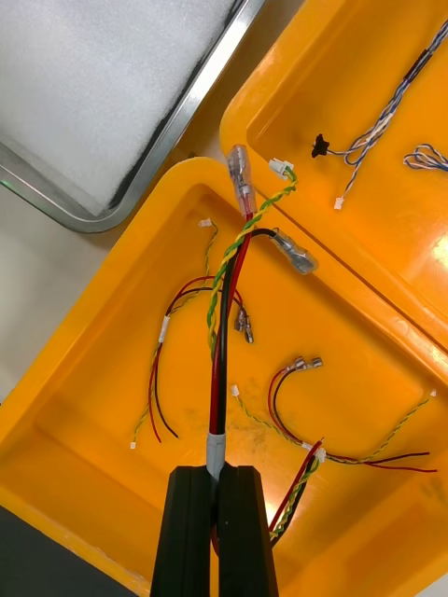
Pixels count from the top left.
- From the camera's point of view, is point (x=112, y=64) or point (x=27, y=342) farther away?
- point (x=27, y=342)
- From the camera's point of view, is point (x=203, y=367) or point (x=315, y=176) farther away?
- point (x=203, y=367)
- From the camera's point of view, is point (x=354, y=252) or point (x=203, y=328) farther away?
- point (x=203, y=328)
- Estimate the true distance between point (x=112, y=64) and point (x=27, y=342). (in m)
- 0.233 m
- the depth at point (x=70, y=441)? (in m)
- 0.341 m
